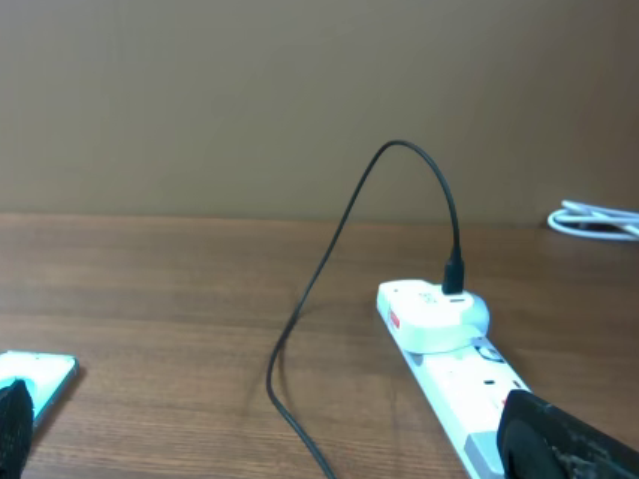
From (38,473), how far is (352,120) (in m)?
0.484

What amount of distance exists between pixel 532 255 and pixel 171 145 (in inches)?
17.93

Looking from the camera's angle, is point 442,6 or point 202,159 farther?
point 202,159

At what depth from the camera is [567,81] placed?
596mm

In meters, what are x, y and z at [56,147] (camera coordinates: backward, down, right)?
(-0.601, -0.121, -0.346)

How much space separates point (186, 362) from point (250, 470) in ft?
0.376

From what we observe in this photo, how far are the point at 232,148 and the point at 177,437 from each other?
1.275 ft

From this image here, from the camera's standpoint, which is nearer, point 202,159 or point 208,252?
point 208,252

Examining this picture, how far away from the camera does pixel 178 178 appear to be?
2.058ft

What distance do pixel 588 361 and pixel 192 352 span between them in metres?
0.321

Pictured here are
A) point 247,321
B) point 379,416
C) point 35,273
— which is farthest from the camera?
point 35,273

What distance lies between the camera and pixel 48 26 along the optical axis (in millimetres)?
536

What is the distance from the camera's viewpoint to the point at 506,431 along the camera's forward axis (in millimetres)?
98

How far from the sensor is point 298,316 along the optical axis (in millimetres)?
448

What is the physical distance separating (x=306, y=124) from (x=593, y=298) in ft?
1.186

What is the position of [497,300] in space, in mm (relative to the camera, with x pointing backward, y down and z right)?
(-494, 59, 171)

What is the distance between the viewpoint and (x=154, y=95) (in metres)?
0.579

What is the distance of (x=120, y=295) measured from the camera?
46.2 centimetres

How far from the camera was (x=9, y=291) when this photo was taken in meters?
0.456

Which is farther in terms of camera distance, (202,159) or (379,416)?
(202,159)

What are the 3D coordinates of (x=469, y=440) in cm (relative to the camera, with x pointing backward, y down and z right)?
(-30.8, 12.3, 9.0)

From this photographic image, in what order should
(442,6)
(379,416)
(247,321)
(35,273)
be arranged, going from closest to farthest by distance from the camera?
1. (379,416)
2. (247,321)
3. (35,273)
4. (442,6)

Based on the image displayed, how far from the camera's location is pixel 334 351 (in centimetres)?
40.7
